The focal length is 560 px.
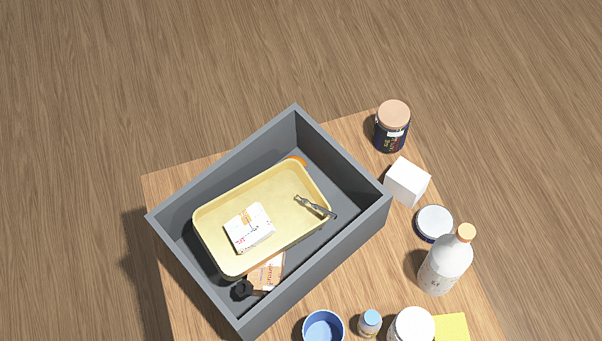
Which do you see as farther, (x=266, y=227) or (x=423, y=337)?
(x=266, y=227)

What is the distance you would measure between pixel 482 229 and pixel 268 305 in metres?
1.124

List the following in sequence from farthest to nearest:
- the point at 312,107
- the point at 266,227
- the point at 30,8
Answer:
the point at 30,8, the point at 312,107, the point at 266,227

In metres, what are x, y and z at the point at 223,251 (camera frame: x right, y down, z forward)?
(-0.159, 0.165, 1.147)

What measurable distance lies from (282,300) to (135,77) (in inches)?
57.82

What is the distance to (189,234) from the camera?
127.7 cm

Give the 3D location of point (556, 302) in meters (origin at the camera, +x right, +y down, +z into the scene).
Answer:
(0.825, 0.426, 1.815)

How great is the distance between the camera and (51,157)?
211.0cm

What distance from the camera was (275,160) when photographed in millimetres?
1340

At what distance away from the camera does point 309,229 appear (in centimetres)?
114.0

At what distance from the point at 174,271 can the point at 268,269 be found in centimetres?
22.4

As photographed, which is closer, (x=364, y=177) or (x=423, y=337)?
(x=423, y=337)

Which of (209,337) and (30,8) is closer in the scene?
(209,337)

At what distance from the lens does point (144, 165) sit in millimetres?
2083

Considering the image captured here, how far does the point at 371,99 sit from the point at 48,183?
49.19 inches

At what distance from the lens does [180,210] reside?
118.1cm

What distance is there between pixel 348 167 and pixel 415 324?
34.4 centimetres

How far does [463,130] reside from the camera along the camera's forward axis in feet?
6.912

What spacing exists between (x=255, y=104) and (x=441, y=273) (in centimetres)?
129.5

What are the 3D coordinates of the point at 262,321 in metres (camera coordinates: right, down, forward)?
(-0.076, 0.295, 1.098)

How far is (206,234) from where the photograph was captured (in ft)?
3.787

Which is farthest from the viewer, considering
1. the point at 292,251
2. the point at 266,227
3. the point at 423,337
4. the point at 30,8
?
the point at 30,8

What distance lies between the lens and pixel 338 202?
1.300 metres
